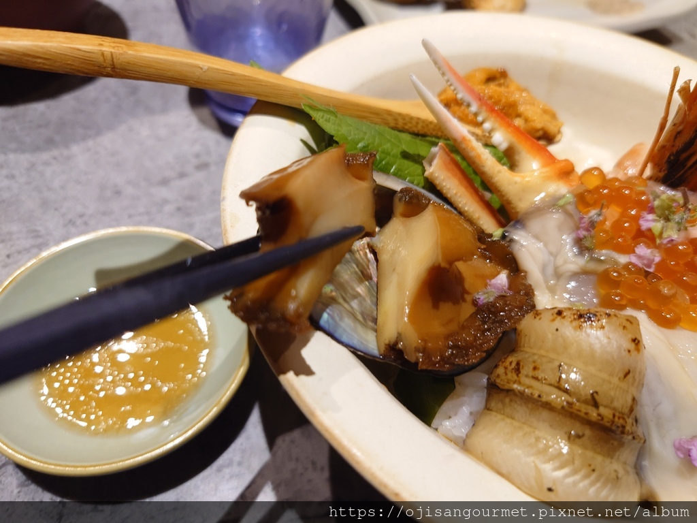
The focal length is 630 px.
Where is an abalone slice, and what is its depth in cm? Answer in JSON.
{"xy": [443, 288], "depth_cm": 15.3}
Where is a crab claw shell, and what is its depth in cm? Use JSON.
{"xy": [506, 140], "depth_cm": 18.6}
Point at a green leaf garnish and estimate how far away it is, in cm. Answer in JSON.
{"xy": [393, 147], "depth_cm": 19.4}
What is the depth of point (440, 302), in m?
0.153
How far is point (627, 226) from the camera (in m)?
0.174
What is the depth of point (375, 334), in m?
0.152
